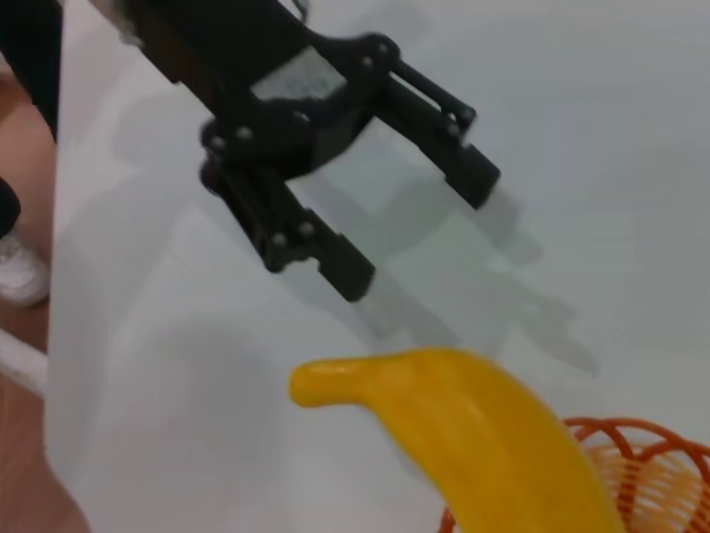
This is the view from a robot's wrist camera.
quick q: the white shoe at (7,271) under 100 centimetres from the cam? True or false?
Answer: False.
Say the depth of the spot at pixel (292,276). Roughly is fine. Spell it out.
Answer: Forty-two centimetres.
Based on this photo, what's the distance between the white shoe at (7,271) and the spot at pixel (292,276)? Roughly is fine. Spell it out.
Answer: One hundred twenty-five centimetres.
